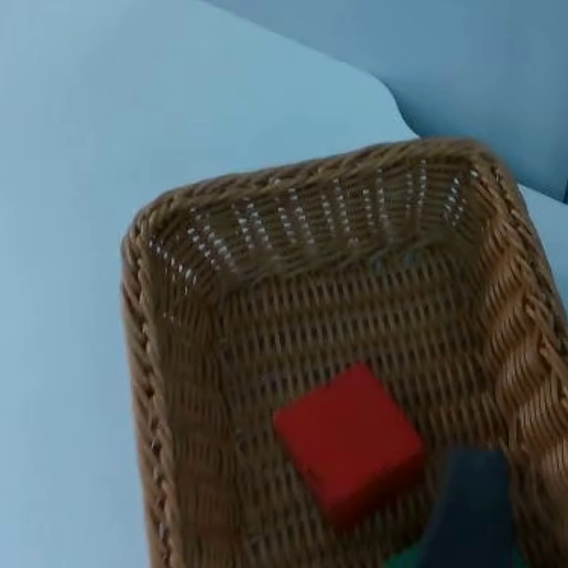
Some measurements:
[request] Suppose another picture is butted against this photo's left edge. Is the basket at column 394, row 255 nearer that shared border than the opposite edge?
[reply] no
[request] After turning this image 90 degrees to the left, is the basket at column 394, row 255 in the top or bottom half?
[reply] top
